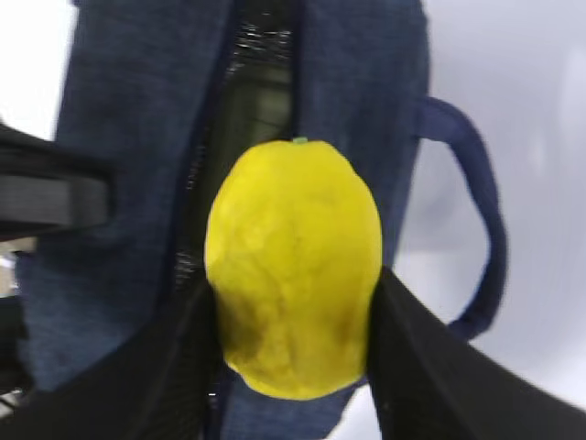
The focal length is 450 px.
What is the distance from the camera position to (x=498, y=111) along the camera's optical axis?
0.934 ft

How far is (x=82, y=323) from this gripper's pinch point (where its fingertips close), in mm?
76

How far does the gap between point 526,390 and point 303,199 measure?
0.177ft

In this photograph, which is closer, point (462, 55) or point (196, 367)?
point (196, 367)

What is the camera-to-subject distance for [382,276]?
0.358 feet

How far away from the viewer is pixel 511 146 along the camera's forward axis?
0.927 ft

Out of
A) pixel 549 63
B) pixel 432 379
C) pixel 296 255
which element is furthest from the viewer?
pixel 549 63

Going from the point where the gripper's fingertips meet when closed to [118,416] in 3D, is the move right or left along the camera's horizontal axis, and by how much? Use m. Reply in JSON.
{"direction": "left", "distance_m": 0.022}

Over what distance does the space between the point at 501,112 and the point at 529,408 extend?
25.7 centimetres

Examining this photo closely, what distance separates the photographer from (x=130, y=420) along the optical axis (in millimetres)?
59

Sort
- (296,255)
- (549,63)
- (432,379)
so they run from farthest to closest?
(549,63), (296,255), (432,379)

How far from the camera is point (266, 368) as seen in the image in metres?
0.10

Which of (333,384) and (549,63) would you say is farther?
(549,63)

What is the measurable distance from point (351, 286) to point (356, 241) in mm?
10

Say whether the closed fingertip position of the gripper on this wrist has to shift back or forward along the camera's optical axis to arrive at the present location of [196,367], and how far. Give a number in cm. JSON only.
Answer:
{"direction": "back", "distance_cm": 2.9}

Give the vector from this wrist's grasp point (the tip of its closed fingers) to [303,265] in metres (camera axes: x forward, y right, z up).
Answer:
(-0.024, 0.003, 0.012)

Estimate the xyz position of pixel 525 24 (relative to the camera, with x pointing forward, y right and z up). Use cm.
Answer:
(28.0, 14.2, 11.1)

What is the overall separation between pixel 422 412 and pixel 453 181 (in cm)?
23.9

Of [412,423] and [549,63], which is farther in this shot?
[549,63]

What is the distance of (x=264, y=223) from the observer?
0.10 meters

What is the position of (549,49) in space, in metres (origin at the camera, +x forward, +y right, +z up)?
(0.276, 0.155, 0.094)

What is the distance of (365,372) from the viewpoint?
0.11 m

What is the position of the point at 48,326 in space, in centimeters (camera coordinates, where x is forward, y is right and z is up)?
(14.9, -8.1, -4.1)

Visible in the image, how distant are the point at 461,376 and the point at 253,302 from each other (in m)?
0.05

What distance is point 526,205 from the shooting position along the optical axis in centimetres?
28.3

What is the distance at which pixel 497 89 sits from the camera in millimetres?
285

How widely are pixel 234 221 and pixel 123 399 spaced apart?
44mm
